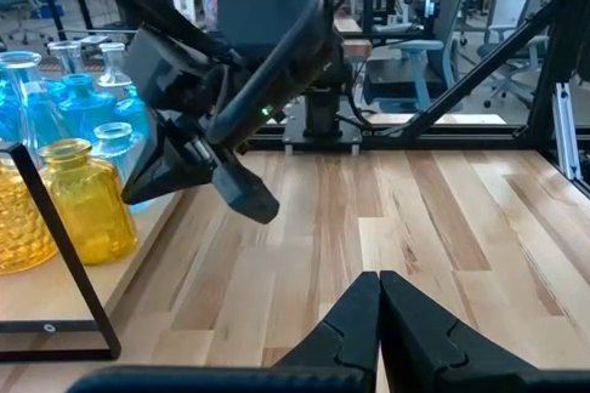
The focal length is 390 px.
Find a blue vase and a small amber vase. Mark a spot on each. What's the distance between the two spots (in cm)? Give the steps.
Blue vase: at (89, 104), depth ≈ 43.8 cm
Small amber vase: at (80, 177), depth ≈ 31.1 cm
Difference across the image ≈ 12.4 cm
Depth difference = 43.8 - 31.1 = 12.7 cm
Straight-line distance = √(difference across the image² + depth difference²) = √(12.4² + 12.7²) = 17.7 cm
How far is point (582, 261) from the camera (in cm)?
41.8
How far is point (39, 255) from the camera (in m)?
0.330
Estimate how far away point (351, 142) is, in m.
0.634
